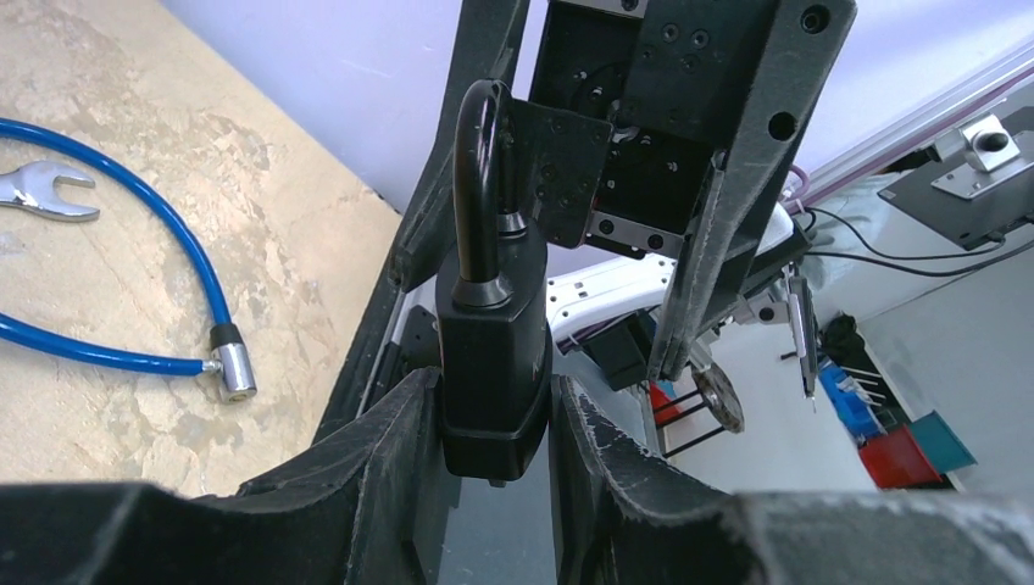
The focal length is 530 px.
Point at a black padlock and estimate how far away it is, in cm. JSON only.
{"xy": [489, 293], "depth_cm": 10.8}
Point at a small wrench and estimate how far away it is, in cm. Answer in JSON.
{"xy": [27, 185], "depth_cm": 35.6}
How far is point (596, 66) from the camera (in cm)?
19.2
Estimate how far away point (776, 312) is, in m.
0.832
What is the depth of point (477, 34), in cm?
16.6
